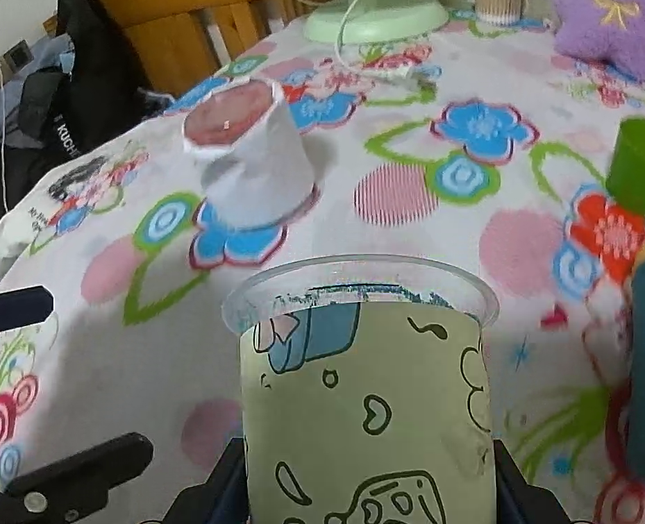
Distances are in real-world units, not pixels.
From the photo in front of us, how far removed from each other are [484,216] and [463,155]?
5.9 centimetres

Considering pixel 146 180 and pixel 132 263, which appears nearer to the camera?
pixel 132 263

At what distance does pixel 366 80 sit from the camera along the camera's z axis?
0.358m

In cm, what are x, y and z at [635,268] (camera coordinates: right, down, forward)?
(13.9, -0.3, 15.6)

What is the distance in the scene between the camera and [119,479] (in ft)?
0.368

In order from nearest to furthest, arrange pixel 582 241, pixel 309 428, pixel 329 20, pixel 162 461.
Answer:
pixel 309 428 < pixel 162 461 < pixel 582 241 < pixel 329 20

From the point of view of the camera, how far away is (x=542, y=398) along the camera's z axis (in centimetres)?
15.7

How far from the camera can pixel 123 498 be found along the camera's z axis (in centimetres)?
17.0

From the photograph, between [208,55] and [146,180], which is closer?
[146,180]

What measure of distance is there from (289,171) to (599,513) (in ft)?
0.749

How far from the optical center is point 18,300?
0.168 m

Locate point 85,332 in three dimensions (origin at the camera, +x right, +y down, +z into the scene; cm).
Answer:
(-15.4, 3.9, 24.4)

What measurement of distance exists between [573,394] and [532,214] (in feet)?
0.358

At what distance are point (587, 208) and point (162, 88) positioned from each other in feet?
3.182

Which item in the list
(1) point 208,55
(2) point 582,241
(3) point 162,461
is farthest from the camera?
(1) point 208,55

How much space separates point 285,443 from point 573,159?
0.264 metres

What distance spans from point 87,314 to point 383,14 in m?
0.420

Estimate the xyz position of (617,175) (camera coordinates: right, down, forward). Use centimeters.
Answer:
(17.3, -6.1, 21.0)

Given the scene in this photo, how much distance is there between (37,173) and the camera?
75.2 centimetres

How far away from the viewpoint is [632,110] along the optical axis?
277 millimetres

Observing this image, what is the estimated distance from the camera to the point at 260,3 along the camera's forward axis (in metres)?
0.616

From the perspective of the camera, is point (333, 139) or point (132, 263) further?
point (333, 139)

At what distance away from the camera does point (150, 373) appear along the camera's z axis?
0.696 ft
